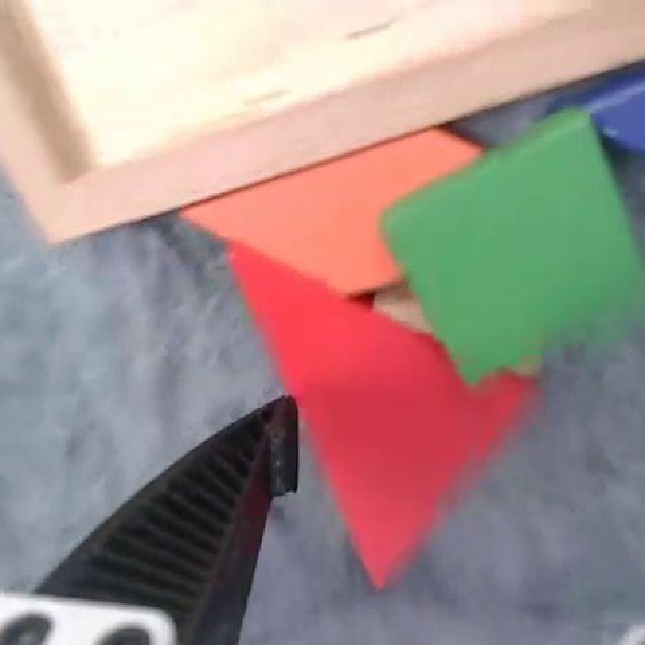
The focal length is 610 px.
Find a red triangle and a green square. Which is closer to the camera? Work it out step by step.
Red triangle: at (399, 430), depth ≈ 13.6 cm
Green square: at (516, 251), depth ≈ 10.8 cm
Comparison: 10.8 < 13.6
Closer to the camera: green square
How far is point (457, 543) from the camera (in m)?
0.158
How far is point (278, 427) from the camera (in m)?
0.112
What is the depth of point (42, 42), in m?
0.111
